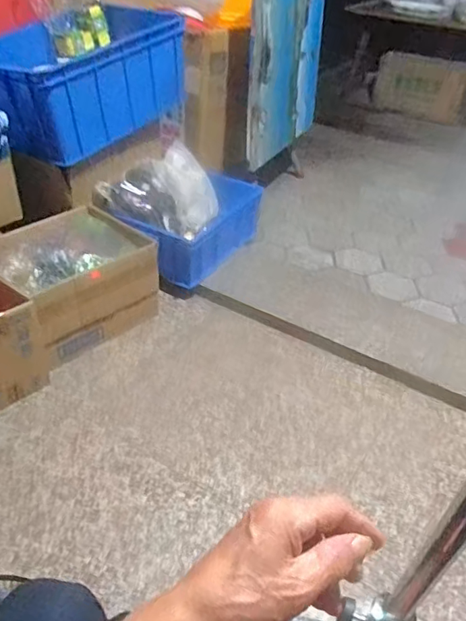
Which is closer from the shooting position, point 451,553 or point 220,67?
point 451,553

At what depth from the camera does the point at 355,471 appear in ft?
3.770

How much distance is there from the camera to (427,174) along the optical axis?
261.2cm

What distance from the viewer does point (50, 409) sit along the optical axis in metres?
1.201

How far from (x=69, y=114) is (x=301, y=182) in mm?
1140

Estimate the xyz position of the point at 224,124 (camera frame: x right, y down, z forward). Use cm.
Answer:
(-3.7, -63.6, 194.8)

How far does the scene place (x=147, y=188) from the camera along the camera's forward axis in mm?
1638

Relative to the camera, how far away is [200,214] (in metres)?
1.750

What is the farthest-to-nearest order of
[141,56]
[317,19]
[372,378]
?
[317,19] > [141,56] > [372,378]

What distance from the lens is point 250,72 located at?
174.6cm

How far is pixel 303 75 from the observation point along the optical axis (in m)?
2.079

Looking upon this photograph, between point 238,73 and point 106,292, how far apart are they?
0.931 meters

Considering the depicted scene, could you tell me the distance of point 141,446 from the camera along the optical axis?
1143 millimetres

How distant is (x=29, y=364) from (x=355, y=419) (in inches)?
31.50

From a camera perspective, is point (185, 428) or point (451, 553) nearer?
point (451, 553)

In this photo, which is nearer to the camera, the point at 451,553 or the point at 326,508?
the point at 326,508

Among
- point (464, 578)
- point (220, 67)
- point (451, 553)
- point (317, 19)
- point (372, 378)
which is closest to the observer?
point (451, 553)

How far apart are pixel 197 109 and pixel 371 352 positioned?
1.024 m

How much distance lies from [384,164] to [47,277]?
1855 millimetres

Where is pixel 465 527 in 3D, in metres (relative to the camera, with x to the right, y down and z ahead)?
(0.163, 0.153, 0.351)

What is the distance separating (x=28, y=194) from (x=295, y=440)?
3.145 ft

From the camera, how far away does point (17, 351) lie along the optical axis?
115.3cm

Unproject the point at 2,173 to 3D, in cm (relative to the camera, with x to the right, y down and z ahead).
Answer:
(-58.6, -33.8, 134.7)
